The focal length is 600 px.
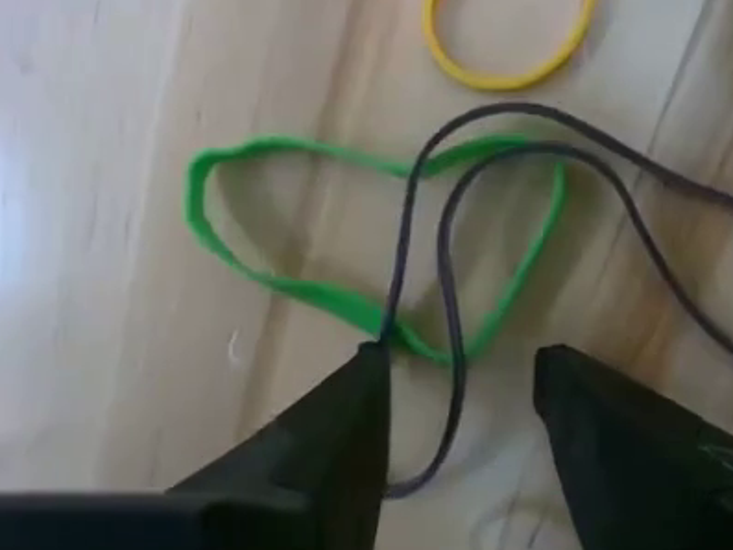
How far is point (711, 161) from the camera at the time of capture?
0.086 m

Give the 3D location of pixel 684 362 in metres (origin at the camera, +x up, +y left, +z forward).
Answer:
(-0.014, -0.052, 0.093)

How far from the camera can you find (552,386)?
0.097m

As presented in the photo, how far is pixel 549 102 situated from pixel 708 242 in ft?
0.108

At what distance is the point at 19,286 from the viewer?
0.131 meters

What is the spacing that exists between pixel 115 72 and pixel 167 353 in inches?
2.14

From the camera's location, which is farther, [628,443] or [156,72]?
[156,72]

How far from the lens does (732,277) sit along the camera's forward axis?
0.088 m

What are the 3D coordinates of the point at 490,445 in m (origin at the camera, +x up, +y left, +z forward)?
(-0.031, -0.023, 0.107)

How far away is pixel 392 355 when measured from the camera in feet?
0.357

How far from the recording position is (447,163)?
0.321 feet

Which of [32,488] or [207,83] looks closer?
[207,83]

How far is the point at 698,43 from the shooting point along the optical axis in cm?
8.3

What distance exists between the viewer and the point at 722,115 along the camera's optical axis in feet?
0.276

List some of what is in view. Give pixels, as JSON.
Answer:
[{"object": "green band", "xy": [300, 268]}, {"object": "dark band", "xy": [687, 268]}]

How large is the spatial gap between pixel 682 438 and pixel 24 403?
0.436 ft

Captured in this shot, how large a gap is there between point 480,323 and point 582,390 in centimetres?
2.3

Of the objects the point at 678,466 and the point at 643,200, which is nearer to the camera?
the point at 678,466
